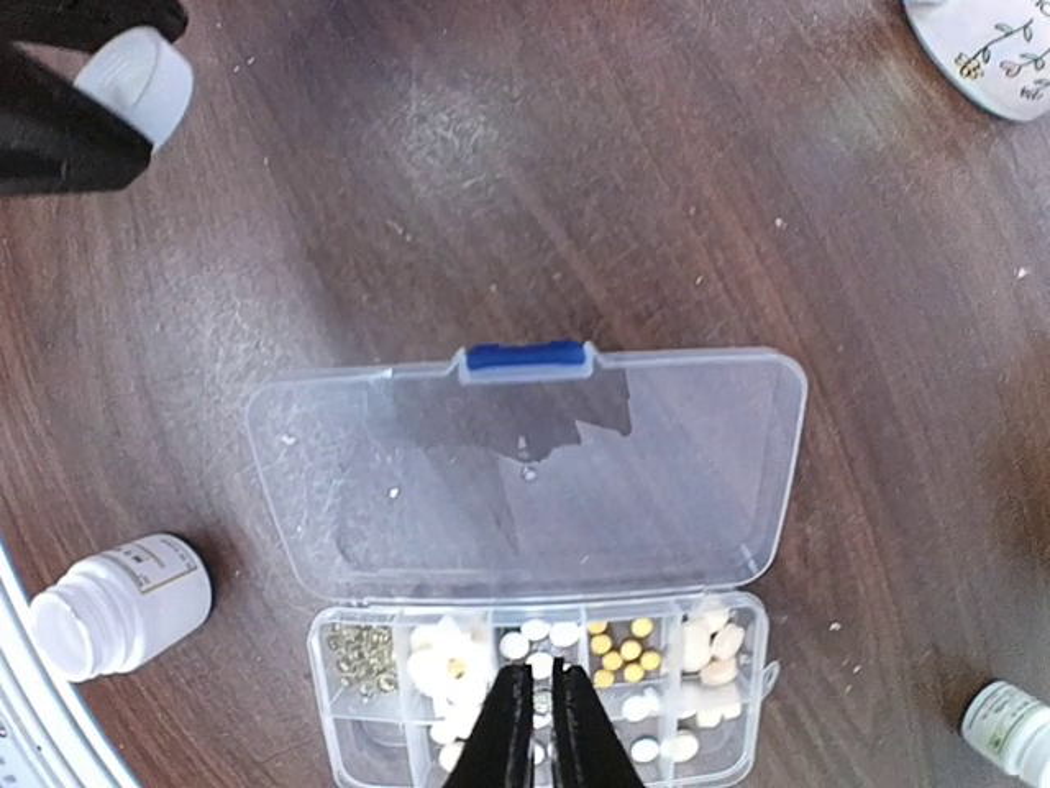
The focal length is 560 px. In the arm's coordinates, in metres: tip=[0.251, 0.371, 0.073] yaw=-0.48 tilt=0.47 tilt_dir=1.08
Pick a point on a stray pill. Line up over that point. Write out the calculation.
Stray pill: at (512, 644)
Going straight down, the gripper lands at: (541, 594)
Gap right in the picture ≈ -0.009 m
Gap up in the picture ≈ -0.016 m
Picture right, in the arm's axes = (cos(yaw), sin(yaw)) = (cos(-0.48), sin(-0.48)) = (0.887, -0.462)
Picture up, in the arm's axes = (-sin(yaw), cos(yaw)) = (0.462, 0.887)
Move = gap right * picture right + gap up * picture up = -0.009 * (0.887, -0.462) + (-0.016) * (0.462, 0.887) = (-0.015, -0.010) m
Target = tip + move = (0.251, 0.371) + (-0.015, -0.010) = (0.236, 0.361) m
Length of the move = sqrt((-0.015)^2 + (-0.010)^2) = 0.018 m
Lined up already (within 0.02 m)? 0.018 < 0.02, so yes
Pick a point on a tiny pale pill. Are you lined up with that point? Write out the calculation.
Tiny pale pill: at (727, 641)
Going straight down, the gripper lands at: (541, 594)
Gap right in the picture ≈ 0.054 m
Gap up in the picture ≈ -0.018 m
Picture right, in the arm's axes = (cos(yaw), sin(yaw)) = (cos(-0.48), sin(-0.48)) = (0.887, -0.462)
Picture up, in the arm's axes = (-sin(yaw), cos(yaw)) = (0.462, 0.887)
Move = gap right * picture right + gap up * picture up = 0.054 * (0.887, -0.462) + (-0.018) * (0.462, 0.887) = (0.040, -0.041) m
Target = tip + move = (0.251, 0.371) + (0.040, -0.041) = (0.291, 0.330) m
Length of the move = sqrt(0.040^2 + (-0.041)^2) = 0.057 m
Lined up (within 0.02 m)? 0.057 >= 0.02, so no
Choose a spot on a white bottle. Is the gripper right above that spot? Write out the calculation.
White bottle: at (128, 600)
Going straight down, the gripper lands at: (541, 594)
Gap right in the picture ≈ -0.109 m
Gap up in the picture ≈ 0.002 m
Picture right, in the arm's axes = (cos(yaw), sin(yaw)) = (cos(-0.48), sin(-0.48)) = (0.887, -0.462)
Picture up, in the arm's axes = (-sin(yaw), cos(yaw)) = (0.462, 0.887)
Move = gap right * picture right + gap up * picture up = -0.109 * (0.887, -0.462) + 0.002 * (0.462, 0.887) = (-0.096, 0.052) m
Target = tip + move = (0.251, 0.371) + (-0.096, 0.052) = (0.155, 0.423) m
Length of the move = sqrt((-0.096)^2 + 0.052^2) = 0.109 m
Lined up (within 0.02 m)? 0.109 >= 0.02, so no
